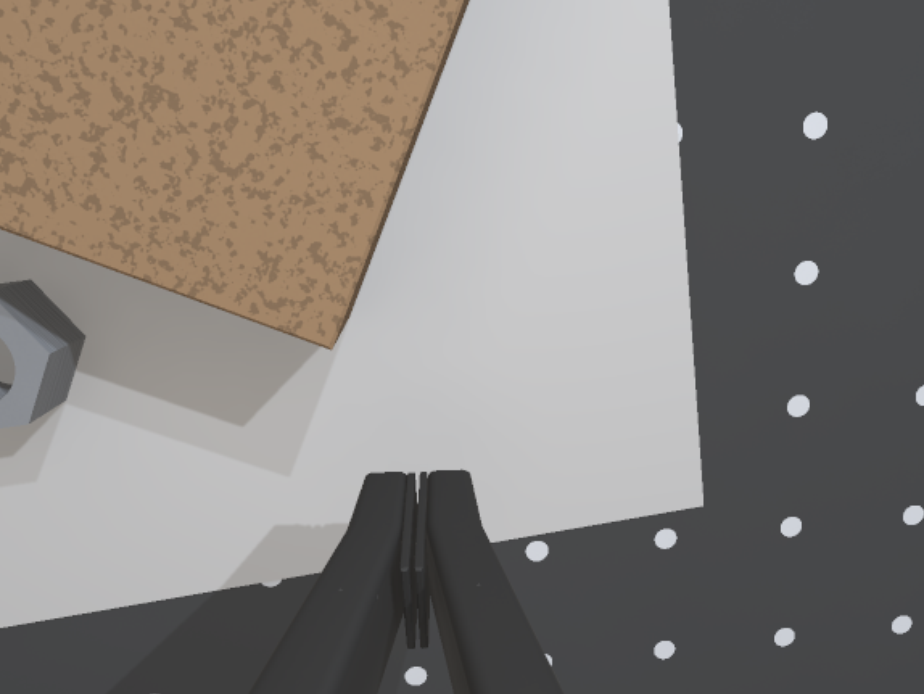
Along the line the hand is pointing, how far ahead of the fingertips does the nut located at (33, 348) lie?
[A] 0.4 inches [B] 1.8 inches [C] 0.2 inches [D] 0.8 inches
D
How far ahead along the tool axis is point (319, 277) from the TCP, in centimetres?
1.1 centimetres.
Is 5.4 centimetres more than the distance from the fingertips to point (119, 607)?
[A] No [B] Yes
A
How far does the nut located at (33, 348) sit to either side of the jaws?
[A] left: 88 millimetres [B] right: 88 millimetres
A
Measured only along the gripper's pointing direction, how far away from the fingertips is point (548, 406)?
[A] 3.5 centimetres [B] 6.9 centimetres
A
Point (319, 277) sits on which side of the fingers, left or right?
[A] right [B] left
B
